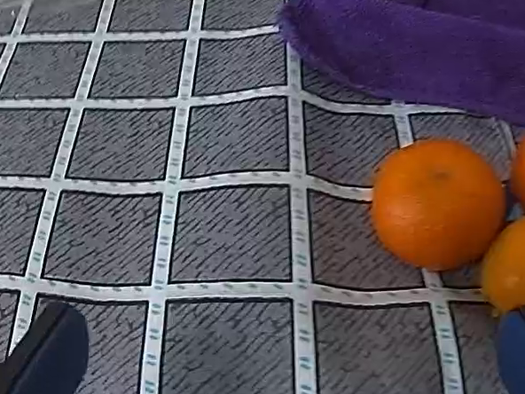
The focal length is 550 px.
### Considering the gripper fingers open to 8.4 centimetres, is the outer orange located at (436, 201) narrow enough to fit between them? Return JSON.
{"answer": true}

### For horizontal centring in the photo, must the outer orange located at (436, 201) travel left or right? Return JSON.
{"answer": "left"}

